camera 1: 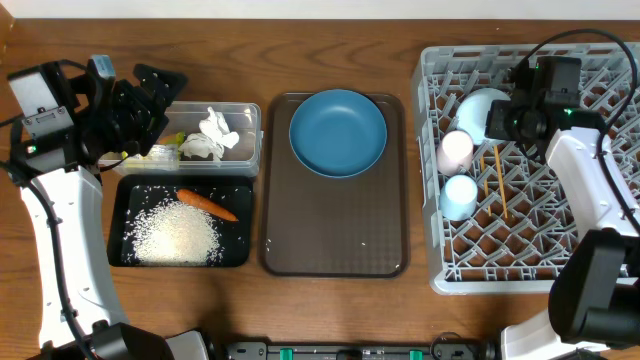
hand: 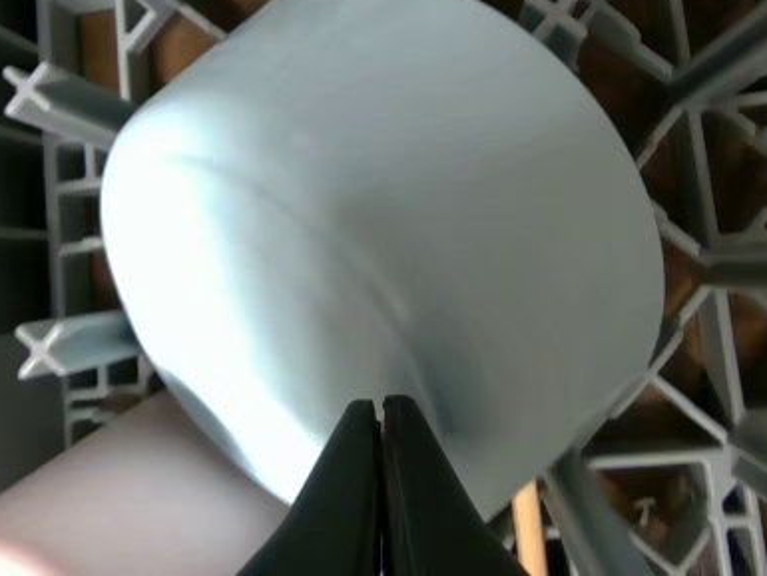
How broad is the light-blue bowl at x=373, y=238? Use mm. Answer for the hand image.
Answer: 102
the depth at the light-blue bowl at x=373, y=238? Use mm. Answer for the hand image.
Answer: 100
